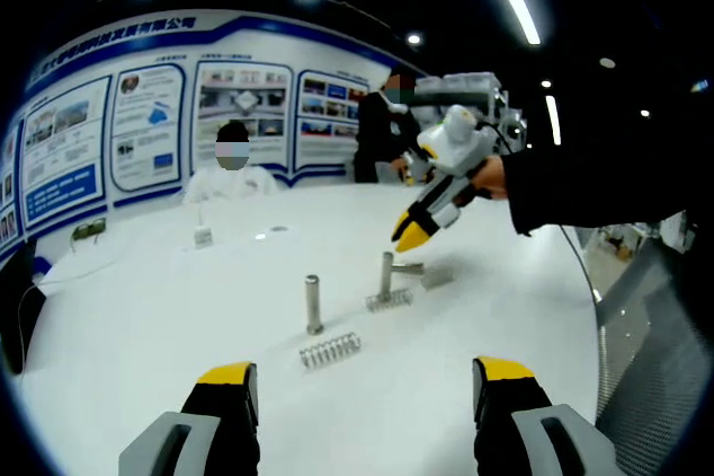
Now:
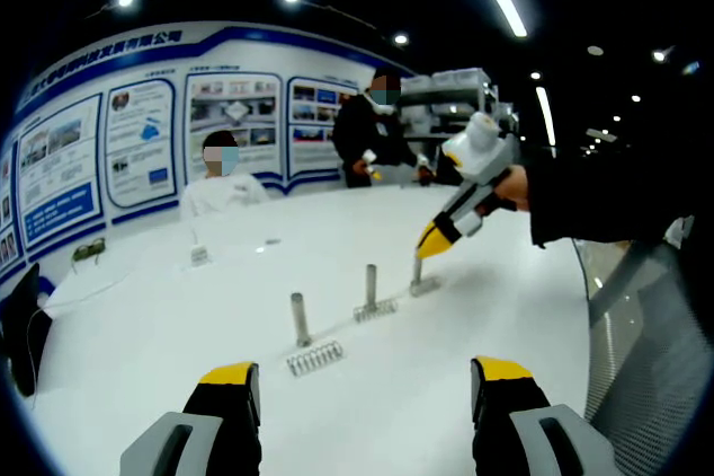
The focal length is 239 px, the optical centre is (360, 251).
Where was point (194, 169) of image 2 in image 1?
[199, 156]
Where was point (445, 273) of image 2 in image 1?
[456, 266]
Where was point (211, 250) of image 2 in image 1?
[216, 234]
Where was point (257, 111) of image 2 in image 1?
[266, 101]
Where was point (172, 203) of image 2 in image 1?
[176, 189]
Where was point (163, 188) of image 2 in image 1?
[168, 174]
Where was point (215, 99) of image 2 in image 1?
[225, 88]
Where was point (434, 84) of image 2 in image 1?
[444, 85]
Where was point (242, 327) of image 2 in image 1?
[248, 312]
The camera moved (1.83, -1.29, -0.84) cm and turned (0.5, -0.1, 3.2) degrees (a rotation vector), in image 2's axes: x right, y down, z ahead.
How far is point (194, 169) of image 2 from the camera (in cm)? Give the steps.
Same point in image 1: (199, 156)
Lens distortion: too large to triangulate
Estimated depth ≈ 157.1 cm
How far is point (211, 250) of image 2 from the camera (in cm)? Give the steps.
Same point in image 1: (216, 234)
Lens distortion: too large to triangulate
Estimated depth ≈ 46.4 cm
